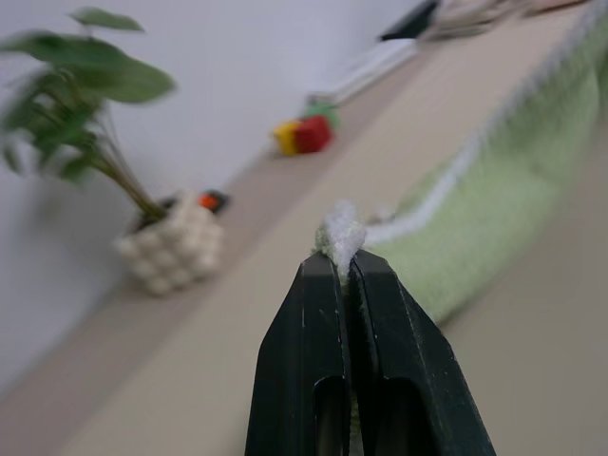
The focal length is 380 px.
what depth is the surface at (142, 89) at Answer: 33.4 cm from the camera.
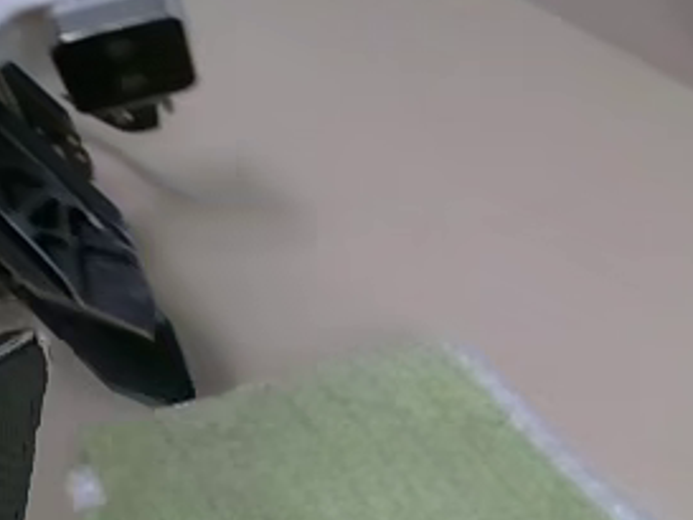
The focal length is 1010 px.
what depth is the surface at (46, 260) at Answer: 24.8 cm from the camera.
